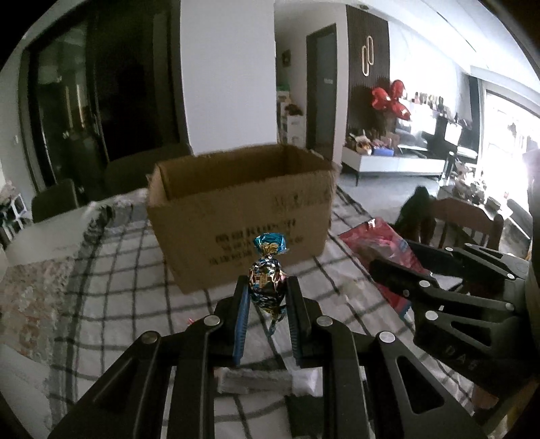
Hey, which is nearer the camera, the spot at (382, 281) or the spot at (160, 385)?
spot at (160, 385)
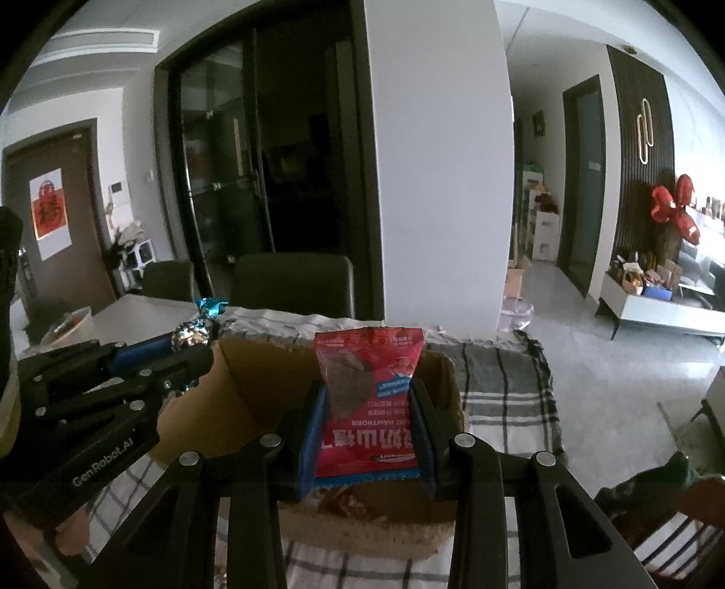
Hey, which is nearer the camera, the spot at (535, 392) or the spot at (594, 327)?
spot at (535, 392)
